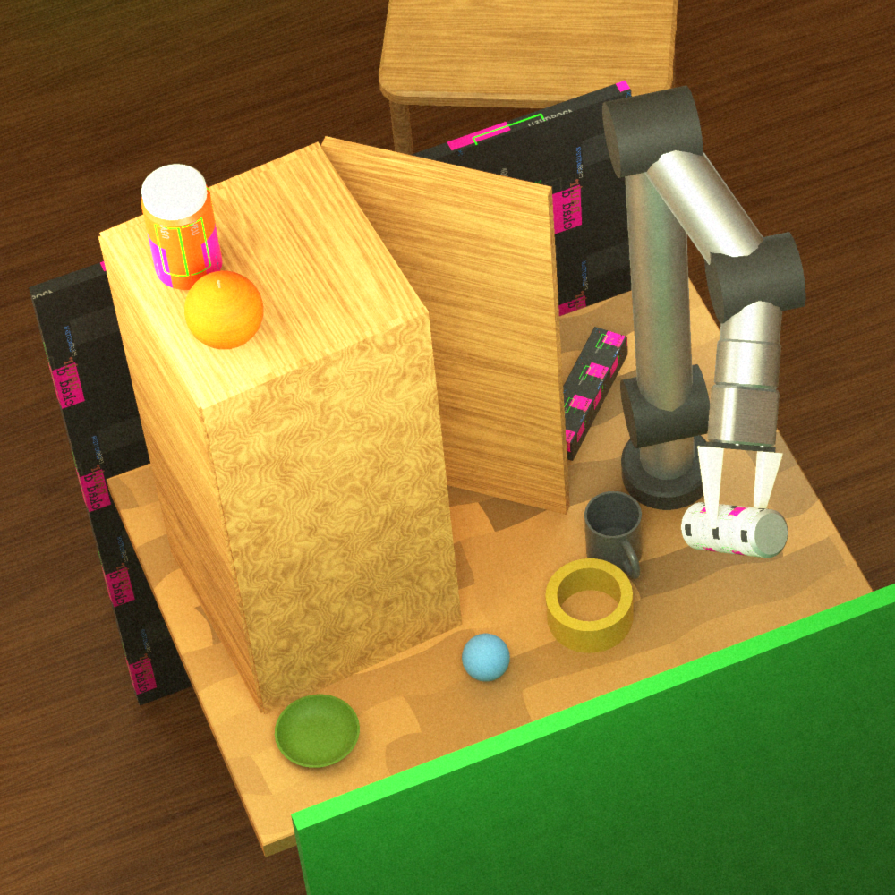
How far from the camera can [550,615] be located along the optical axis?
12.876ft

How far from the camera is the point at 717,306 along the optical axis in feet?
11.991

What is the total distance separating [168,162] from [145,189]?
2094mm

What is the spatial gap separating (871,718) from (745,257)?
0.519 metres

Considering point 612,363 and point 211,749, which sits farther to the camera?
point 211,749

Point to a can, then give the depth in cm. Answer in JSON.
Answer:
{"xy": [736, 531], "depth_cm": 360.5}

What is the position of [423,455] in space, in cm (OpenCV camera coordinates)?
(-2.6, 0.8, 367.6)

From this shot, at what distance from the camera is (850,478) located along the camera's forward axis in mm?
5053

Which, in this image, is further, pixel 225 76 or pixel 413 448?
pixel 225 76

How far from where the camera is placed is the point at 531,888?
11.563 ft

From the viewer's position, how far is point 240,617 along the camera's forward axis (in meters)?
3.759

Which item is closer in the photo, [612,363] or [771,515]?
[771,515]

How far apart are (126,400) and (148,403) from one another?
608 millimetres

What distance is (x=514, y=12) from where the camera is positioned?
5.039 meters

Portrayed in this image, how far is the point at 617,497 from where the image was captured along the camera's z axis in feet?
13.076

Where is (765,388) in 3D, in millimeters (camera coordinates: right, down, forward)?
(349, -64, 3643)

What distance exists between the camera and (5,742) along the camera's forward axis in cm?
487.0

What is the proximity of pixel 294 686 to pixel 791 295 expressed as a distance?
2.510 feet
